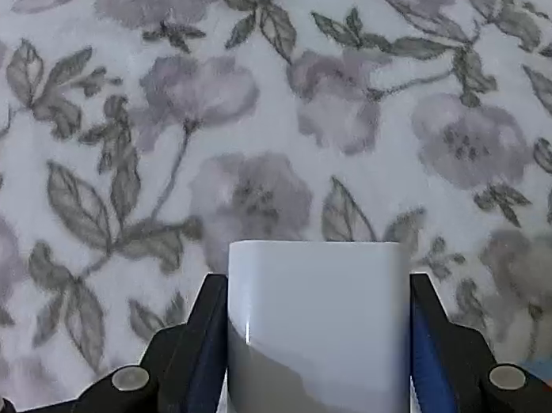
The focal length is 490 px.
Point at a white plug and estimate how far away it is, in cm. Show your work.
Pixel: (317, 344)
Opposite edges: (230, 334), (407, 334)
Apparent span = 407 − 230 = 177 px
Real span ≈ 3.8 cm
Distance = focal length × real span / apparent span = 490 × 3.8 / 177 = 10.5 cm
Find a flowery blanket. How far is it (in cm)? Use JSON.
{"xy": [157, 63], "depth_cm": 26.9}
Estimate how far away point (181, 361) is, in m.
0.079
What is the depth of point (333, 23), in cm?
29.2
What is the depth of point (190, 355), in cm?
8.1
